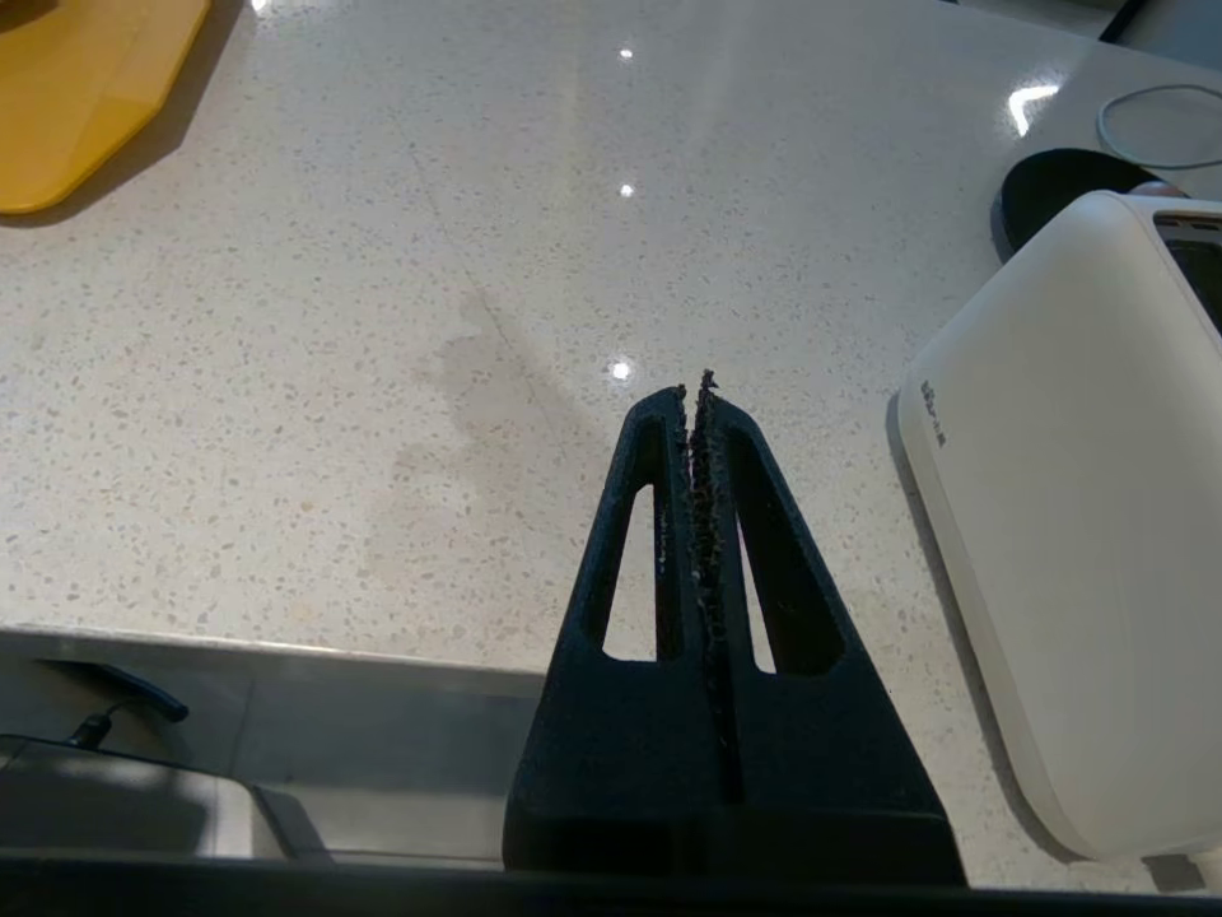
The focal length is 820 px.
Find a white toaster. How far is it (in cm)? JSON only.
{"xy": [1161, 396], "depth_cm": 27.6}
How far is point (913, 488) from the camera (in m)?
0.421
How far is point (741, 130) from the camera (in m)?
0.535
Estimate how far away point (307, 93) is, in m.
0.467
